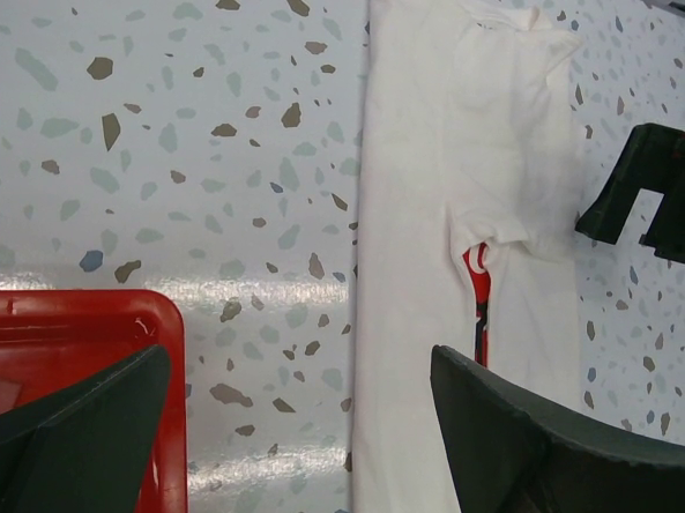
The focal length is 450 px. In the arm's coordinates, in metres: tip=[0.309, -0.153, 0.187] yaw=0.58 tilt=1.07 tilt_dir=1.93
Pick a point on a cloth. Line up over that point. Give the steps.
Cloth: pixel (470, 145)
Spot straight below the gripper: (209, 359)
Gap right in the image ≈ 0.238 m
Gap up in the image ≈ 0.206 m
Image right, in the arm's axes = (cos(yaw), sin(yaw)) = (cos(0.58), sin(0.58)) = (0.836, 0.548)
Image up, in the arm's axes = (-sin(yaw), cos(yaw)) = (-0.548, 0.836)
Move = gap right × image right + gap up × image up = 0.238 × (0.836, 0.548) + 0.206 × (-0.548, 0.836) = (0.086, 0.303) m
Target = tip + move = (0.309, -0.153) + (0.086, 0.303) = (0.395, 0.150) m
Distance to move = √(0.086² + 0.303²) = 0.315 m
Lined up already (within 0.02 m)? 0.315 ≥ 0.02, so no
